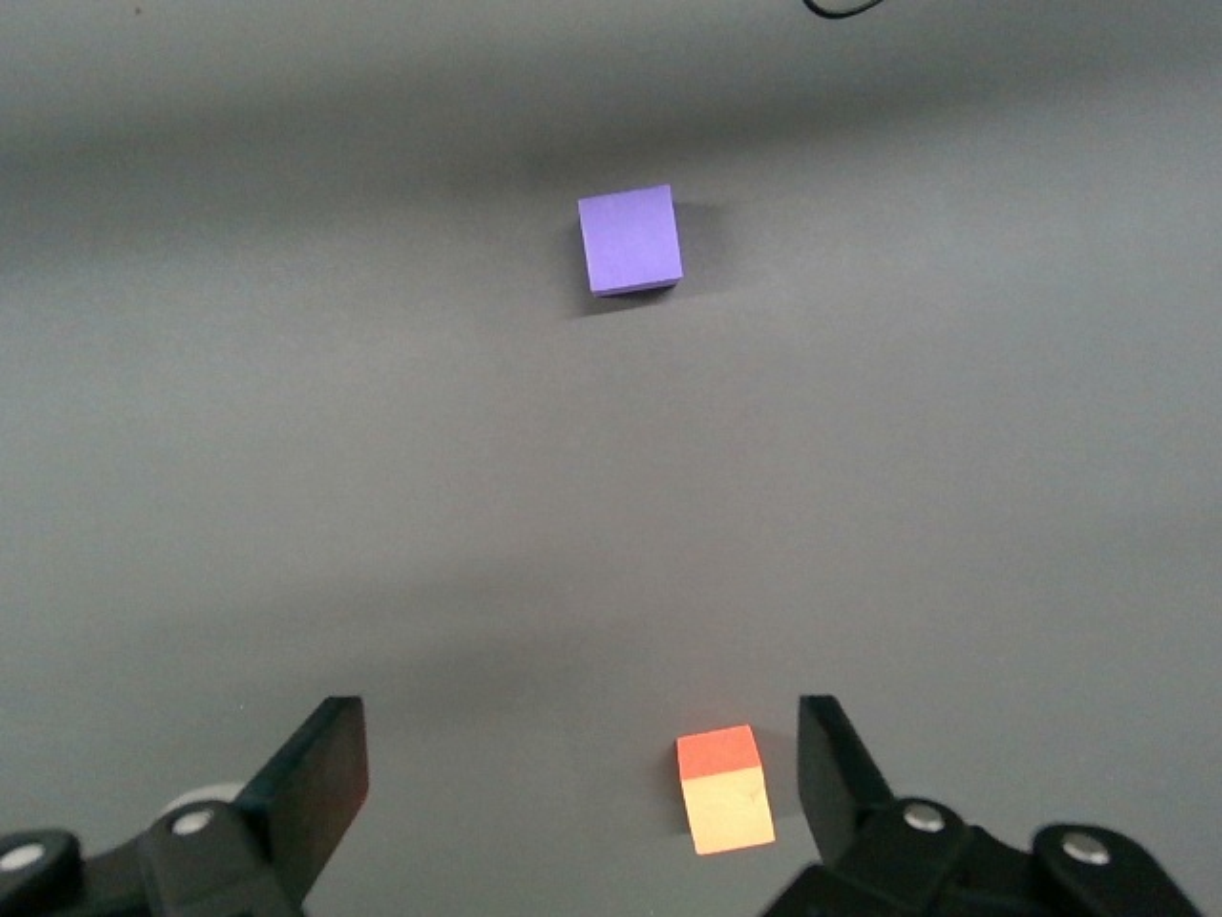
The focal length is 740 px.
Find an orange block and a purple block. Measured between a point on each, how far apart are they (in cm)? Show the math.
Orange block: at (724, 789), depth ≈ 53.9 cm
Purple block: at (631, 239), depth ≈ 47.9 cm
Gap in the image plane ≈ 39.1 cm
Depth gap = 53.9 - 47.9 = 6.0 cm
Distance = sqrt(gap in the image plane^2 + depth gap^2) = sqrt(39.1^2 + 6.0^2) = 39.6 cm
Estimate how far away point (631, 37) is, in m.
0.517
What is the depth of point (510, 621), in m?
0.586
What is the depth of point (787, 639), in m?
0.582
